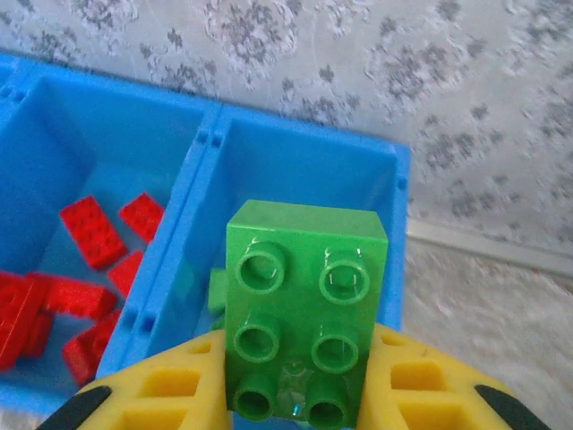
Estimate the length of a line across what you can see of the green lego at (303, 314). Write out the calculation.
True size ≈ 3.2 cm
Opposite edges: (225, 303), (373, 324)
Apparent size = √((373 − 225)² + (324 − 303)²) = 149 px
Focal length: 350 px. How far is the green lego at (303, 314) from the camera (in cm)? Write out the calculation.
Distance = focal length × true size ÷ apparent size = 350 × 3.2 ÷ 149 = 7.5 cm
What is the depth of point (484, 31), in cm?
20.8
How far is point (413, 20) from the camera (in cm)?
21.0
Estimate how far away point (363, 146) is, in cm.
27.0
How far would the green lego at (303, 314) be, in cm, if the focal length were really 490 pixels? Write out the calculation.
Distance = focal length × true size ÷ apparent size = 490 × 3.2 ÷ 149 = 10.5 cm
